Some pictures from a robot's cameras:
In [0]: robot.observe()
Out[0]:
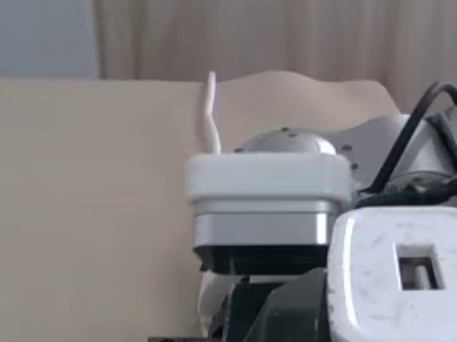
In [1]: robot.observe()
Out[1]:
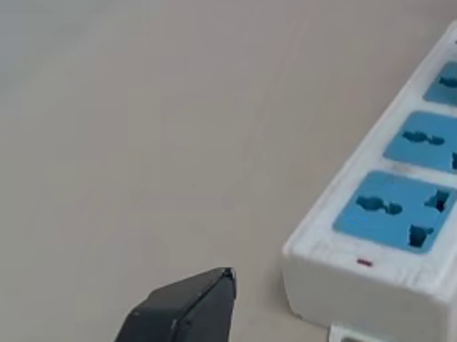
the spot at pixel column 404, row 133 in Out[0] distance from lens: 286 mm
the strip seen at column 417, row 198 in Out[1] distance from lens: 208 mm
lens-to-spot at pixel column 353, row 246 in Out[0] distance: 85 mm
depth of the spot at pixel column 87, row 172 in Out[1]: 310 mm
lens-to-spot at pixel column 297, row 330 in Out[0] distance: 75 mm
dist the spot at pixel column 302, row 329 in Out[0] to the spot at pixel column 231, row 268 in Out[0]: 115 mm
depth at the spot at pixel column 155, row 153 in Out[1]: 313 mm
